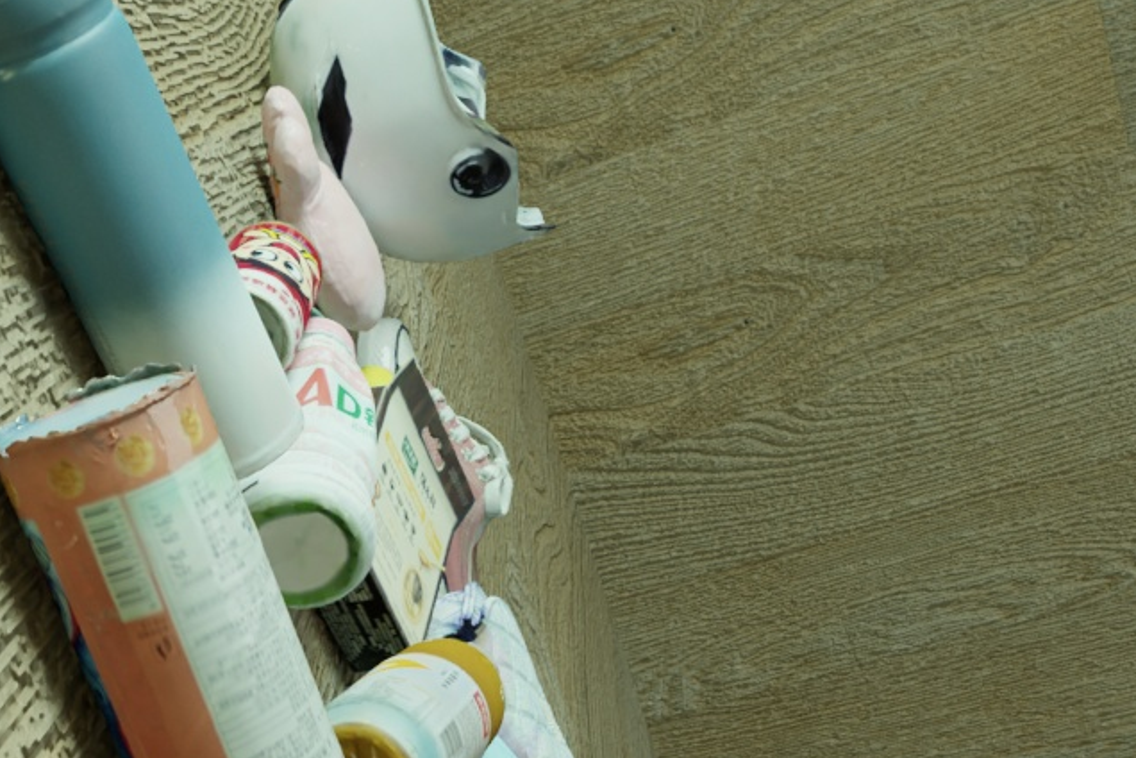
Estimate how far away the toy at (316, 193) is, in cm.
103.2
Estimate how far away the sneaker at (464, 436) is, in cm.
113.2
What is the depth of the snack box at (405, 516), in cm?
87.1
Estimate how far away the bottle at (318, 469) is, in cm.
78.0
